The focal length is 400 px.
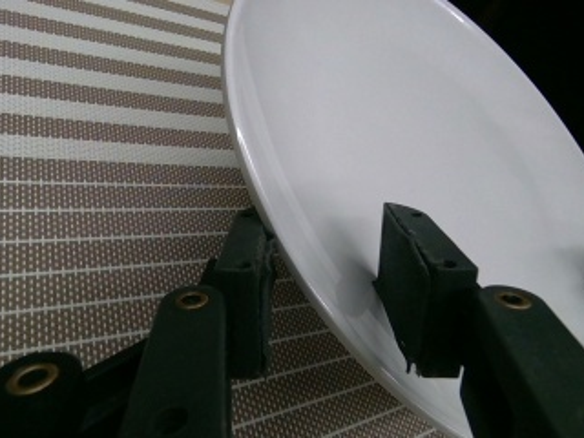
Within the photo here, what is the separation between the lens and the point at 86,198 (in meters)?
0.16

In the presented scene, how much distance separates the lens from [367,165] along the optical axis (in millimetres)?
137

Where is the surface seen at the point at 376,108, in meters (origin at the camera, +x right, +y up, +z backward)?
(0.034, 0.044, -0.157)

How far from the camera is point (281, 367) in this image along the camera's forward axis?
15.5 centimetres

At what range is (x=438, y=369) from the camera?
0.251 ft

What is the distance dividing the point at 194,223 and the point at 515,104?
0.17m

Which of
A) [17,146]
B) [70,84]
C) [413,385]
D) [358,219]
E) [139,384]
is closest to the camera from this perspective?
[139,384]

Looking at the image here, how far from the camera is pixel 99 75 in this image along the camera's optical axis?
0.19 m

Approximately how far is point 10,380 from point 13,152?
0.427 ft

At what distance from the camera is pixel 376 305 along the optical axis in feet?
0.33

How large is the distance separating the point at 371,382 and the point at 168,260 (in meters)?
0.10

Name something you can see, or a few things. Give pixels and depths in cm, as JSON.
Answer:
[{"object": "plate", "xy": [418, 117], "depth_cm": 16.9}]

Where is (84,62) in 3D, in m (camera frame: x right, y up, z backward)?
(-0.103, 0.077, -0.195)

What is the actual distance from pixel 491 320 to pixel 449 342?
0.01 metres

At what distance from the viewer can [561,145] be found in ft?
0.63

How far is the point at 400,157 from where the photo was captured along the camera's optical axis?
0.15m

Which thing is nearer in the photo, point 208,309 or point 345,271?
point 208,309

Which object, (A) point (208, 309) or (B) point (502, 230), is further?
(B) point (502, 230)
